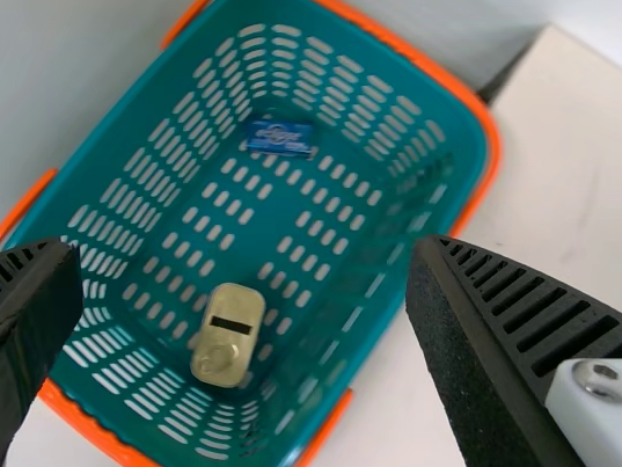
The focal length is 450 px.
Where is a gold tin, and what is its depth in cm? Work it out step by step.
Pixel: (228, 336)
Opposite edges: (212, 384), (242, 286)
Span in pixels = √((242 − 212)² + (384 − 286)²) = 102 px
Actual span ≈ 10.0 cm
Depth = focal length × actual span ÷ span in pixels = 450 × 10.0 ÷ 102 = 44.1 cm
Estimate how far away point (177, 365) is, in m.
0.486
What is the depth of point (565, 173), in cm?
41.2
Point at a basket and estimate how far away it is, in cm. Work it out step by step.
Pixel: (154, 100)
Opposite edges: (88, 439), (378, 24)
Span in pixels = √((378 − 88)² + (439 − 24)²) = 506 px
Actual span ≈ 39.1 cm
Depth = focal length × actual span ÷ span in pixels = 450 × 39.1 ÷ 506 = 34.8 cm
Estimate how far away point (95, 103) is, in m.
0.433
